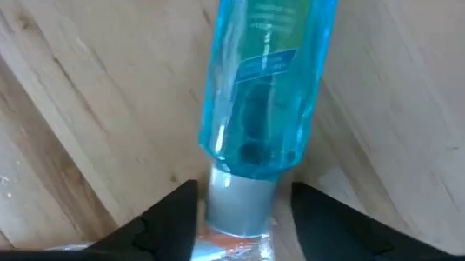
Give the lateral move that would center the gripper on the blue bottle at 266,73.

right by 4 mm

